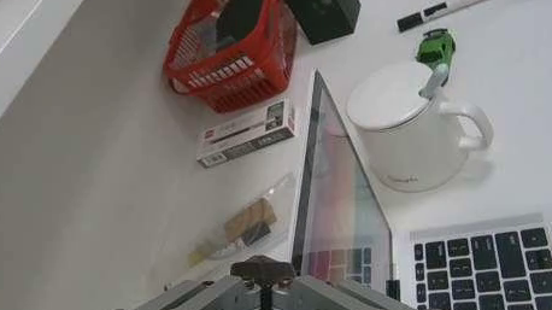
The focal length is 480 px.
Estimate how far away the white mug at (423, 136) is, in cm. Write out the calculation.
True span: about 11.9 cm
Opposite edges: (375, 75), (454, 174)
Span in pixels = sqrt((454 - 375)^2 + (174 - 75)^2) = 127 px
Distance = focal length * true span / span in pixels = 480 * 11.9 / 127 = 45.0 cm
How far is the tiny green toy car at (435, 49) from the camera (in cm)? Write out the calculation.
True span: about 4.0 cm
Opposite edges: (418, 49), (454, 49)
Span in pixels = 454 - 418 = 36 px
Distance = focal length * true span / span in pixels = 480 * 4.0 / 36 = 53.3 cm
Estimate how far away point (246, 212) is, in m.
0.56
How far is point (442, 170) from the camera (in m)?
0.44
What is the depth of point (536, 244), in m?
0.36
